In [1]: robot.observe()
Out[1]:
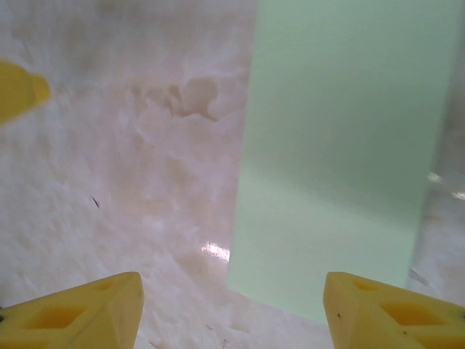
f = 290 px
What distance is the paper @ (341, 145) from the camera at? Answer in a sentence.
As far as I can tell, the paper @ (341, 145) is 0.153 m from the camera.
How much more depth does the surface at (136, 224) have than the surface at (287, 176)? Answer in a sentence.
The front-to-back separation from the surface at (287, 176) back to the surface at (136, 224) is 0.057 m.
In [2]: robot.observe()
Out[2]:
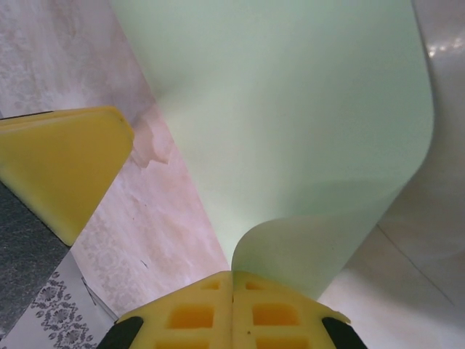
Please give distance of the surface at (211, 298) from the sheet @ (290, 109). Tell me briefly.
The surface at (211, 298) and the sheet @ (290, 109) are 0.055 m apart.
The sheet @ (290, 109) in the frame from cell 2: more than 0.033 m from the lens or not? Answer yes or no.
yes
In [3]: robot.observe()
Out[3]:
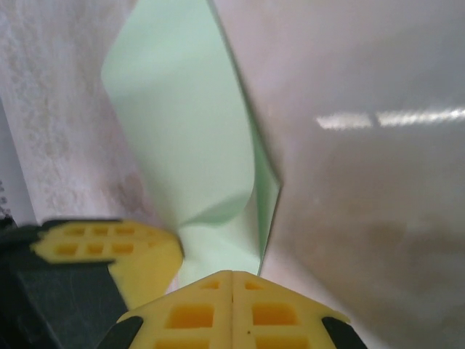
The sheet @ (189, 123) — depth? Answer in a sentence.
The range from the camera to the sheet @ (189, 123) is 0.122 m.
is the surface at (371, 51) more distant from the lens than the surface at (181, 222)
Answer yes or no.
no
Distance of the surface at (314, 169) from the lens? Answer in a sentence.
Along the camera's viewing axis, the surface at (314, 169) is 0.084 m out.
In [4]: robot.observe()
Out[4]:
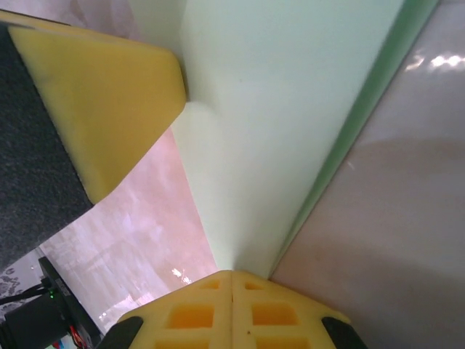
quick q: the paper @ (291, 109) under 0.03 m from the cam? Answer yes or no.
no
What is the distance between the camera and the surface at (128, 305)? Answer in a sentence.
The camera sees the surface at (128, 305) at a depth of 0.201 m.
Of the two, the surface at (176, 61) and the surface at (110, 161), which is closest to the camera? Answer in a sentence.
Looking at the surface at (176, 61) and the surface at (110, 161), the camera sits closer to the surface at (110, 161).
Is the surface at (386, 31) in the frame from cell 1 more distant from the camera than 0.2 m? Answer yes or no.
no
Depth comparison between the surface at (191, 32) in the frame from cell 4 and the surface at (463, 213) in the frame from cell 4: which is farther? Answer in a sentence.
For the surface at (191, 32) in the frame from cell 4 versus the surface at (463, 213) in the frame from cell 4, the deeper object is the surface at (191, 32) in the frame from cell 4.
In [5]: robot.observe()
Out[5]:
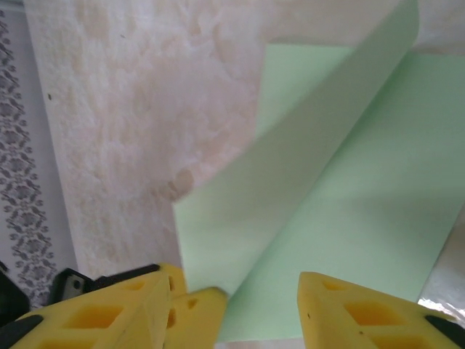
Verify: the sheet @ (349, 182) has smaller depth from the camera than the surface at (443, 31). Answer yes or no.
no
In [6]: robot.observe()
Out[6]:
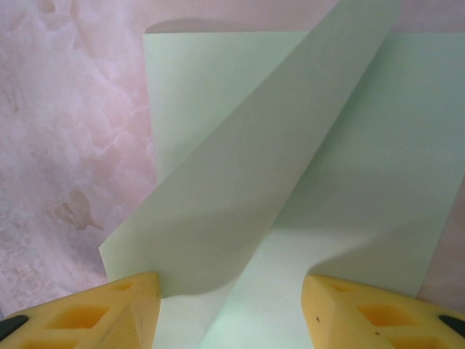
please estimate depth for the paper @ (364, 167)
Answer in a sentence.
The z-distance from the camera to the paper @ (364, 167) is 0.069 m.
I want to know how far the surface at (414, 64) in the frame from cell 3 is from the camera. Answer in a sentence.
The surface at (414, 64) in the frame from cell 3 sits 0.060 m from the camera.
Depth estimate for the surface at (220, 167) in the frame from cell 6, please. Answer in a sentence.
The camera sees the surface at (220, 167) in the frame from cell 6 at a depth of 0.086 m.
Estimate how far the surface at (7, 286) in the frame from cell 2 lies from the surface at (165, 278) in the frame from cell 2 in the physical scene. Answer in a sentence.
distance from the surface at (165, 278) in the frame from cell 2 to the surface at (7, 286) in the frame from cell 2 is roughly 0.158 m
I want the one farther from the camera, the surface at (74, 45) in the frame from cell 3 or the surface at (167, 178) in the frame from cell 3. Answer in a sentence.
Between the surface at (167, 178) in the frame from cell 3 and the surface at (74, 45) in the frame from cell 3, the one that lies farther from the camera is the surface at (74, 45) in the frame from cell 3.
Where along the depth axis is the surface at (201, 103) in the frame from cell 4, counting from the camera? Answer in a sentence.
The distance from the camera to the surface at (201, 103) in the frame from cell 4 comes out to 0.082 m.
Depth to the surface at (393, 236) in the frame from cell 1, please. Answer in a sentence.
The distance from the camera to the surface at (393, 236) in the frame from cell 1 comes out to 0.144 m.
